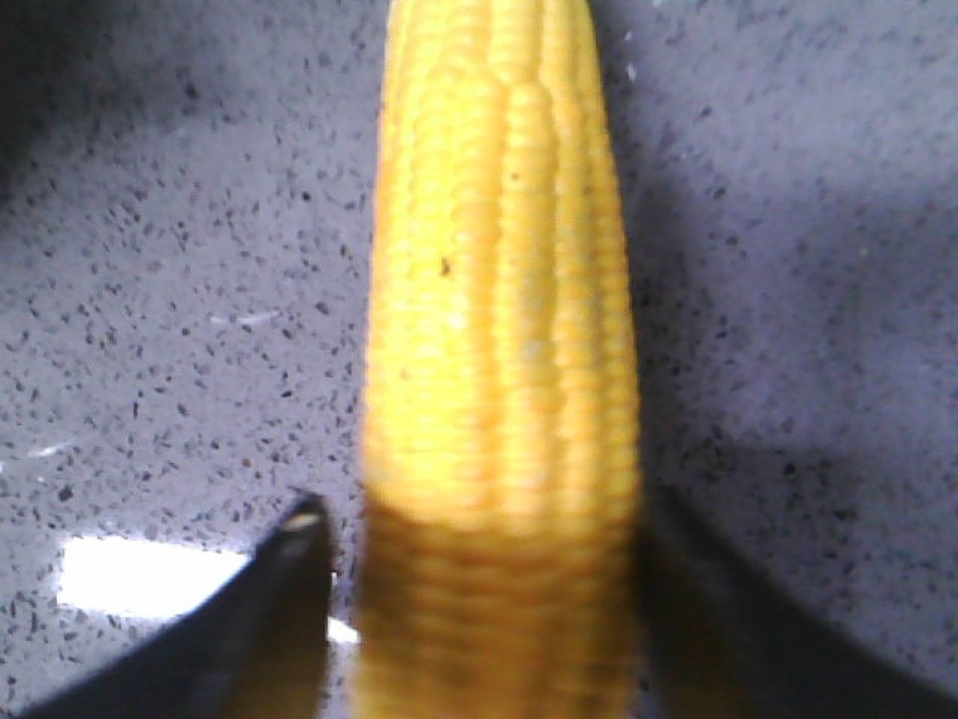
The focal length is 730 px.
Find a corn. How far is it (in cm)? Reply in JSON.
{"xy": [500, 412], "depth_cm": 11.5}
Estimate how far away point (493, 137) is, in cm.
12.4
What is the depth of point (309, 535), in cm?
10.4
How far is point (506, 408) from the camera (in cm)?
11.5
